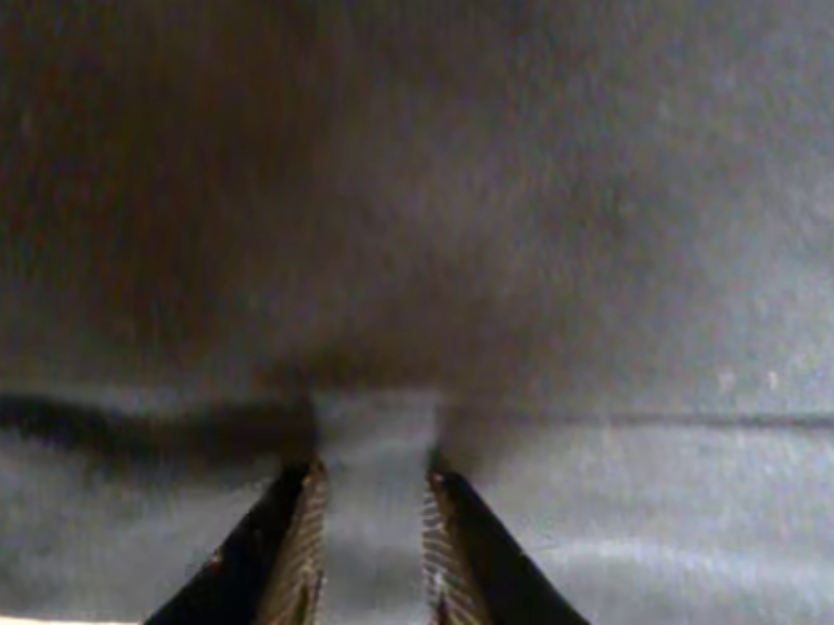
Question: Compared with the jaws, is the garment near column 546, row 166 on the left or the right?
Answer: Right for the garment near column 546, row 166.

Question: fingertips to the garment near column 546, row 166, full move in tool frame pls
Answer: The gripper should go 2.3 cm right, 4.7 cm up and 1.0 cm forward.

